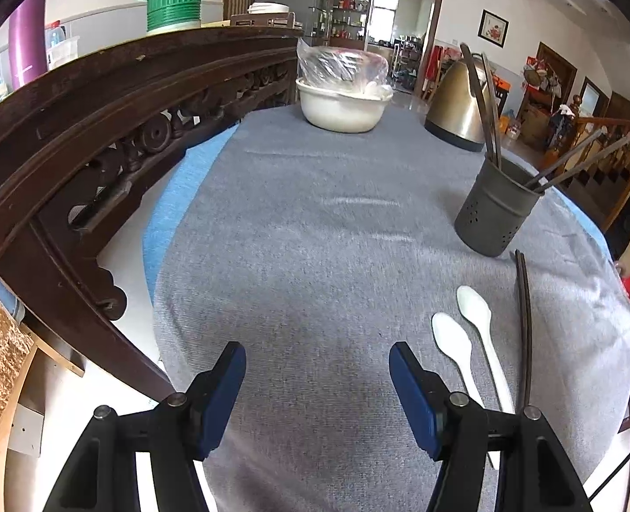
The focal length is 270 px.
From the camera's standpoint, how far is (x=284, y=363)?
175 mm

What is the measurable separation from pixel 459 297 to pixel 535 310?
115mm

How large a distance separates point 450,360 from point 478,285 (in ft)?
0.323

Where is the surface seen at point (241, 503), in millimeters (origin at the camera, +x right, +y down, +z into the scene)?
(-48, 157, 113)

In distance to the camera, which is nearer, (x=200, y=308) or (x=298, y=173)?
(x=200, y=308)

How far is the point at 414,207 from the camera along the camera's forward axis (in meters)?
0.317

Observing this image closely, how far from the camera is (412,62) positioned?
354.6 cm

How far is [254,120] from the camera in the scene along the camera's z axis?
469 millimetres

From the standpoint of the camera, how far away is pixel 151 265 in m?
0.230

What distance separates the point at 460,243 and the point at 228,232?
254 millimetres

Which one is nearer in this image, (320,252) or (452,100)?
(320,252)

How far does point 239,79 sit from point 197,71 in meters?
0.160

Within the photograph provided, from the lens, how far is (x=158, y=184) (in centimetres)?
33.2

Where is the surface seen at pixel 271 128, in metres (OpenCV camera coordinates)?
(-0.078, -0.231, 0.444)

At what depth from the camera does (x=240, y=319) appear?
195 mm

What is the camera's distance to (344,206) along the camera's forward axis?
11.79 inches

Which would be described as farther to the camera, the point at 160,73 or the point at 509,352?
the point at 160,73

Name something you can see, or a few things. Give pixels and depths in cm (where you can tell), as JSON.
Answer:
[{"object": "gold kettle", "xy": [456, 102], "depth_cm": 45.6}, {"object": "grey perforated utensil holder", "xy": [497, 209], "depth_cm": 23.3}, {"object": "carved dark wooden rail", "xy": [95, 119]}]
